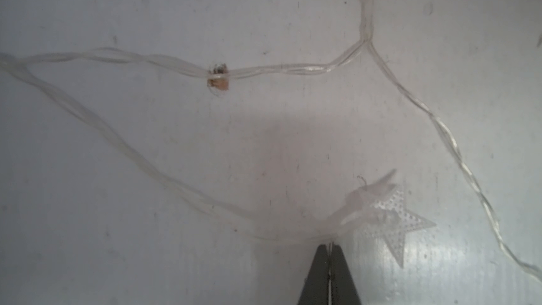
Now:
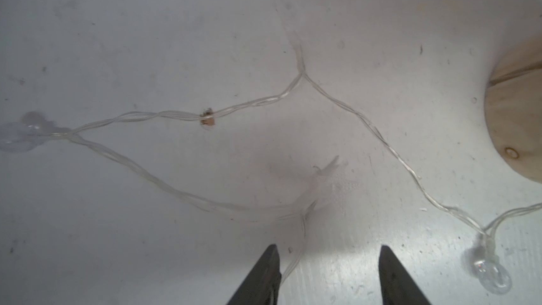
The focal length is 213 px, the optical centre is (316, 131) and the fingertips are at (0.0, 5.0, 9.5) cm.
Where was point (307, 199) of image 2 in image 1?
[343, 222]
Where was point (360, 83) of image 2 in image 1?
[445, 71]
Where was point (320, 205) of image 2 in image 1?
[359, 232]
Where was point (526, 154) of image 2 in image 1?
out of view
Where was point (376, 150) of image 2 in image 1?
[448, 170]
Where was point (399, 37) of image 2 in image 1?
[513, 15]
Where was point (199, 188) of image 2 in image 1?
[194, 176]
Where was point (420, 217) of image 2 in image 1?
[486, 270]
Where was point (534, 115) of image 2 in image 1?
out of view
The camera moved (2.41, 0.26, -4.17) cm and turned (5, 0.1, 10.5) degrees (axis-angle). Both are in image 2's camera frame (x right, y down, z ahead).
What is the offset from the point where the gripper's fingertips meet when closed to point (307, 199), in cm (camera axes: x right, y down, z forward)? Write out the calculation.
Same point in image 1: (343, 222)
Lens distortion: small
Corrected for the turn = (343, 222) rotated by (-5, -0.1, -10.5) degrees = (362, 238)
Disparity in x = 362 − 307 = 55 px
Pixels from centre = 362 − 316 = 46 px
Depth = (focal length × move right − pixels from centre × move ahead) / disparity = (213 × 2.41 − 46 × (-4.17)) / 55 = (513.33 − (-191.82)) / 55 = 705.15 / 55 = 12.8 cm
Right of the camera ≈ -0.6 cm
Down from the camera ≈ 3.8 cm
Offset = (right, down, depth) − fingertips = (-0.6, 3.8, 12.8) − (0.0, 5.0, 9.5) = (-0.6, -1.2, 3.3) cm
Between the fingers? no
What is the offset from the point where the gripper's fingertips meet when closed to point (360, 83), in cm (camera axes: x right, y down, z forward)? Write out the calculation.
Same point in image 1: (445, 71)
Lens distortion: small
Corrected for the turn = (445, 71) rotated by (-5, -0.1, -10.5) degrees = (430, 69)
Disparity in x = 430 − 360 = 70 px
Pixels from centre = 430 − 316 = 114 px
Depth = (focal length × move right − pixels from centre × move ahead) / disparity = (213 × 2.41 − 114 × (-4.17)) / 70 = (513.33 − (-475.38)) / 70 = 988.71 / 70 = 14.1 cm
Right of the camera ≈ 3.0 cm
Down from the camera ≈ -3.0 cm
Offset = (right, down, depth) − fingertips = (3.0, -3.0, 14.1) − (0.0, 5.0, 9.5) = (3.0, -8.0, 4.6) cm
Between the fingers? no
